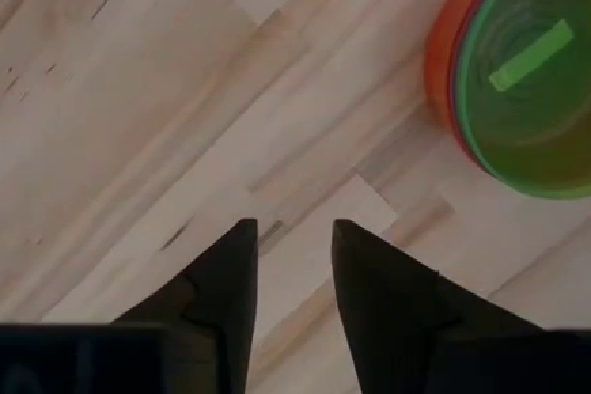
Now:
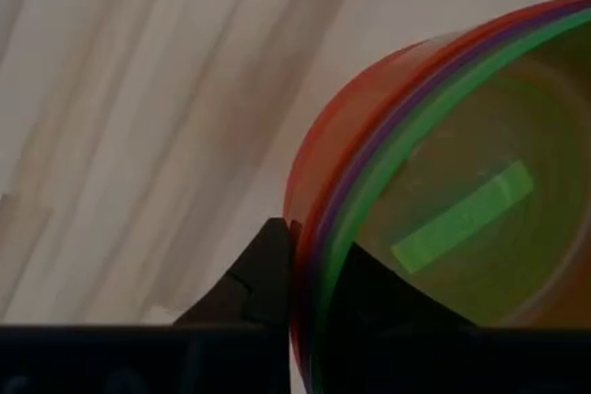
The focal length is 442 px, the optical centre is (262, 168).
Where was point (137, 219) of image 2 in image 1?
[384, 85]
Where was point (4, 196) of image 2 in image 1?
[277, 12]
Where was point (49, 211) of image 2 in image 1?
[310, 44]
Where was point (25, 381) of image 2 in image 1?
on the gripper
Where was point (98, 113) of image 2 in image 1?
out of view
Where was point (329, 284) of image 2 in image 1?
on the gripper
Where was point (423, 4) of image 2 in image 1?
out of view
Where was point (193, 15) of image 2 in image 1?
out of view
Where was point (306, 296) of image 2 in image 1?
on the gripper
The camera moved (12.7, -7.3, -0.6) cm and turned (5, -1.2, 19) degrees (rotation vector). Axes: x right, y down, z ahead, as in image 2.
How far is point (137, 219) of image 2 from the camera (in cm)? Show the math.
In image 1: (384, 85)
Lens distortion: small
Corrected for the turn = (384, 85) rotated by (-5, 1.2, -19) degrees = (365, 87)
Shift in x = 365 - 137 = 228 px
Pixels from centre = 365 - 262 = 103 px
Depth = (focal length · move right - pixels from centre · move ahead) / shift = (442 · 12.7 - 103 · (-0.6)) / 228 = (5613.4 - (-61.8)) / 228 = 5675.2 / 228 = 24.9 cm
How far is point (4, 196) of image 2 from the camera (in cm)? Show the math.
In image 1: (277, 12)
Lens distortion: small
Corrected for the turn = (277, 12) rotated by (-5, 1.2, -19) degrees = (242, 56)
Shift in x = 242 - 4 = 238 px
Pixels from centre = 242 - 262 = -20 px
Depth = (focal length · move right - pixels from centre · move ahead) / shift = (442 · 12.7 - (-20) · (-0.6)) / 238 = (5613.4 - 12) / 238 = 5601.4 / 238 = 23.5 cm
